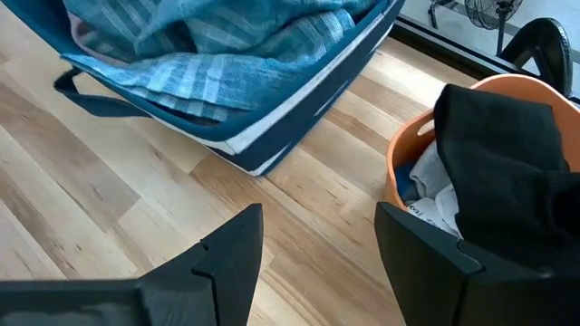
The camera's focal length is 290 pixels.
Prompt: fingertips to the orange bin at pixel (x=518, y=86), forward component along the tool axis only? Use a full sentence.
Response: Looking down the gripper's axis, the fingertips are behind the orange bin at pixel (x=518, y=86) by 13.7 cm.

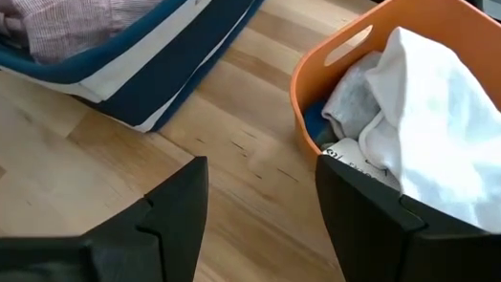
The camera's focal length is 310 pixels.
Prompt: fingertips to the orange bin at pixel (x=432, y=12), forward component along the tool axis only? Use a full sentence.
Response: Looking down the gripper's axis, the fingertips are behind the orange bin at pixel (x=432, y=12) by 13.1 cm.

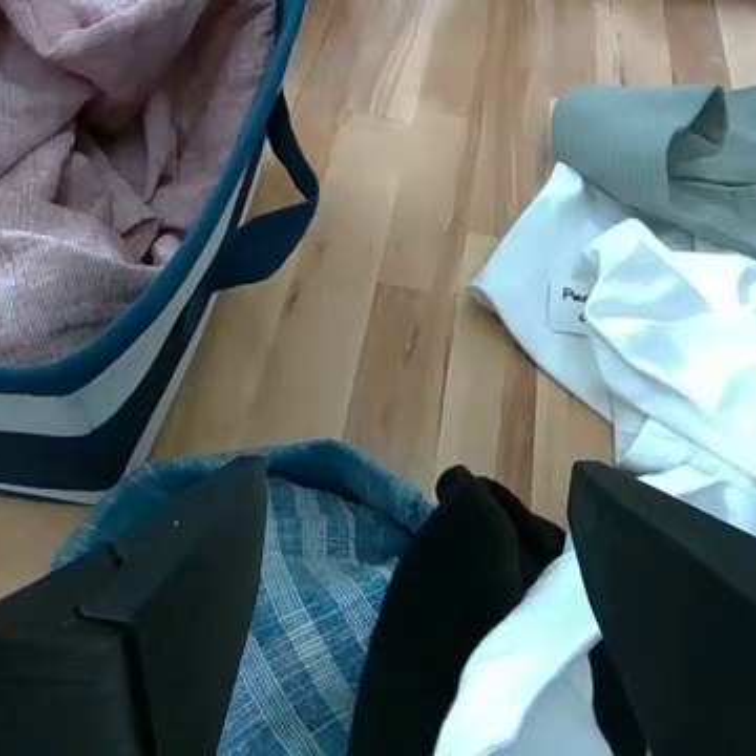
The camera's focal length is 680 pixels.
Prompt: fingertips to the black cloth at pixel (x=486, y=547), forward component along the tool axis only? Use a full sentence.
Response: Looking down the gripper's axis, the fingertips are behind the black cloth at pixel (x=486, y=547) by 6.5 cm.

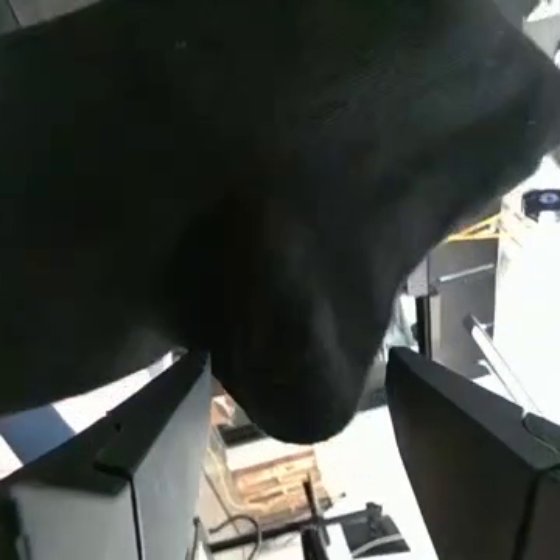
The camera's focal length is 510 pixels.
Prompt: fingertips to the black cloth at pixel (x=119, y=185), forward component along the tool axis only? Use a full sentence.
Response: Looking down the gripper's axis, the fingertips are behind the black cloth at pixel (x=119, y=185) by 1.2 cm.

